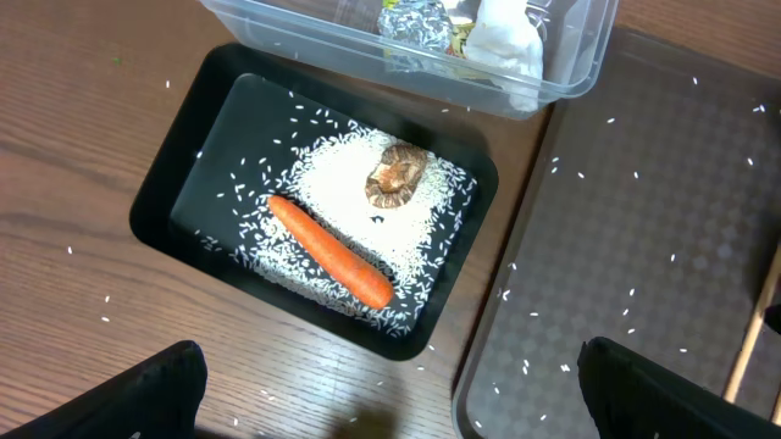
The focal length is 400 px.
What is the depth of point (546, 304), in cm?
35.9
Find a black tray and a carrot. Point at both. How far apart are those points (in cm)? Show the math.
Black tray: at (234, 61), depth: about 36.2 cm
Carrot: at (348, 268), depth: about 33.8 cm
Difference in the image plane: about 21.6 cm
Depth difference = 36.2 - 33.8 = 2.4 cm
Distance = sqrt(difference in the image plane^2 + depth difference^2) = sqrt(21.6^2 + 2.4^2) = 21.7 cm
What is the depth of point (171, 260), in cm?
36.3
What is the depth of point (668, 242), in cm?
36.1
